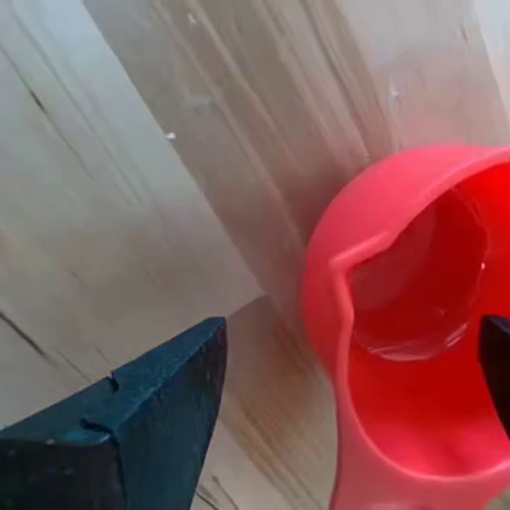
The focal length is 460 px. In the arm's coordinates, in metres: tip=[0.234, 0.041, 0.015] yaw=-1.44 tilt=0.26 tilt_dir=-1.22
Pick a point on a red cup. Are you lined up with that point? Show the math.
Red cup: at (468, 233)
Where the gripper would land: (324, 289)
Gap right in the image ≈ 0.044 m
Gap up in the image ≈ 0.015 m
Image right, in the arm's axes = (cos(yaw), sin(yaw)) = (cos(-1.44), sin(-1.44)) = (0.130, -0.991)
Image up, in the arm's axes = (-sin(yaw), cos(yaw)) = (0.991, 0.130)
Move = gap right × image right + gap up × image up = 0.044 × (0.130, -0.991) + 0.015 × (0.991, 0.130) = (0.021, -0.042) m
Goal = tip + move = (0.234, 0.041) + (0.021, -0.042) = (0.255, -0.001) m
Length of the move = √(0.021² + (-0.042)²) = 0.047 m
Lined up (within 0.02 m)? 0.047 ≥ 0.02, so no
